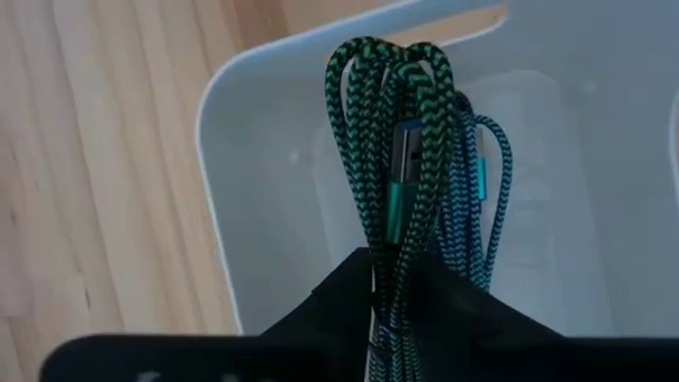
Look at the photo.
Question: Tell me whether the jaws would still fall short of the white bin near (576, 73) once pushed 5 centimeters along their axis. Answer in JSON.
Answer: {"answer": true}

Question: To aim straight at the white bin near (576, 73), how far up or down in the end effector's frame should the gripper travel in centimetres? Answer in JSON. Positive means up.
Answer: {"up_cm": 5.6}

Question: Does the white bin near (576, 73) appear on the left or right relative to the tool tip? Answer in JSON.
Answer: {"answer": "right"}

